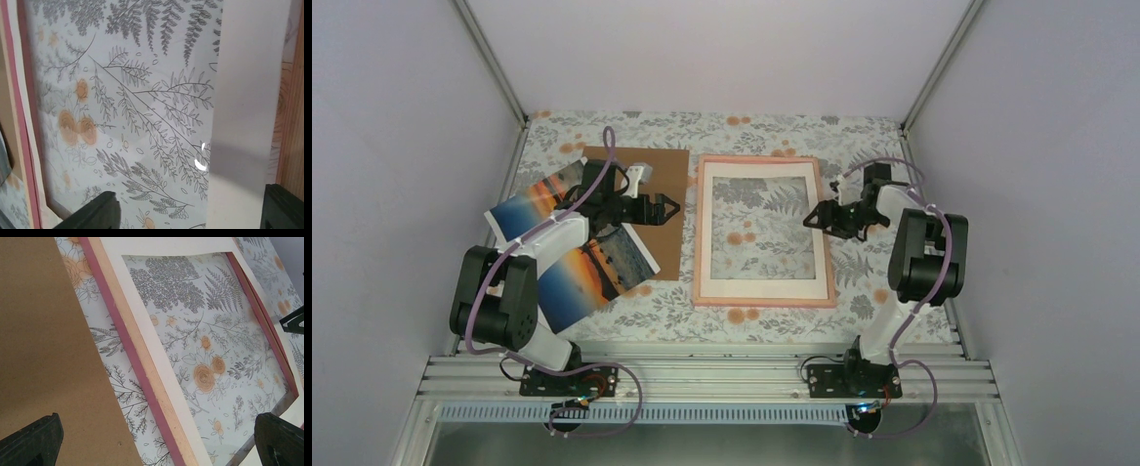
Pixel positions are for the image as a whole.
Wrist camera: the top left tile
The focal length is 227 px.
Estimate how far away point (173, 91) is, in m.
0.144
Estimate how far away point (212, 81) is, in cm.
12.7
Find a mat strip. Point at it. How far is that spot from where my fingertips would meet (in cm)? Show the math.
Where the fingertips would meet: pixel (188, 203), depth ~ 9.5 cm
Mat strip: pixel (246, 100), depth ~ 9.9 cm
Ahead = object depth - fingertip depth = 9.9 - 9.5 = 0.4 cm
Right of the fingertips ~ 2.6 cm
Down from the fingertips ~ -4.4 cm
Distance = sqrt(ahead**2 + right**2 + down**2) = sqrt(0.4**2 + 2.6**2 + (-4.4)**2) = 5.1 cm
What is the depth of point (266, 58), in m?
0.093
